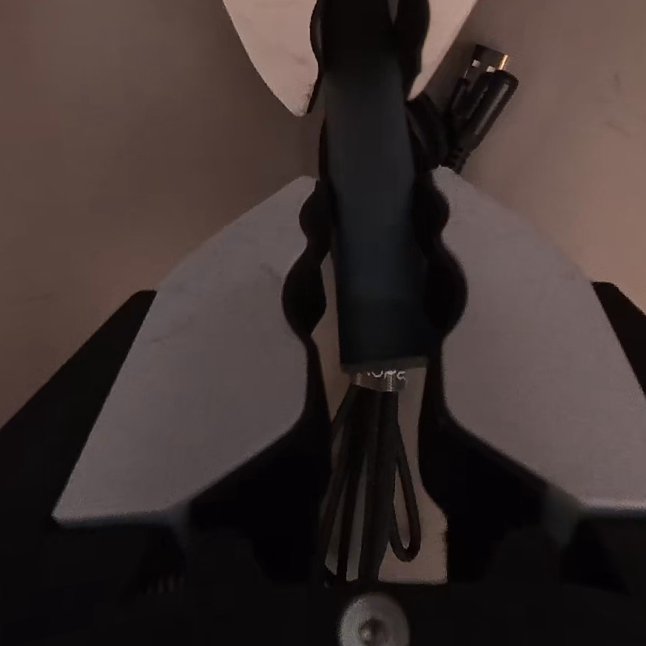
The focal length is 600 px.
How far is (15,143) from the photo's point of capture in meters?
0.271

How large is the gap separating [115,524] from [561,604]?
0.148ft

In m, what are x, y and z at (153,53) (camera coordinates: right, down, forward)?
(-0.068, -0.111, 0.235)

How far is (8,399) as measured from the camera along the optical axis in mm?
303

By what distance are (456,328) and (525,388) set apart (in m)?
0.015

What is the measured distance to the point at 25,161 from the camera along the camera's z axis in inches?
10.68

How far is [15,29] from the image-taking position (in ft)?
0.847

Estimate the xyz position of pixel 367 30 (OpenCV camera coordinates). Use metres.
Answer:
(0.013, -0.082, 0.154)

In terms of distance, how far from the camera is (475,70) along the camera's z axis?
0.180 m

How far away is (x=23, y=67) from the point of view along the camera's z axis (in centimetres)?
26.0

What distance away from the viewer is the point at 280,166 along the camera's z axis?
8.87 inches

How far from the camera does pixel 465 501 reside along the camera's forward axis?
0.251ft

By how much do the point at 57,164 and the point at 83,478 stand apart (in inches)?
8.97

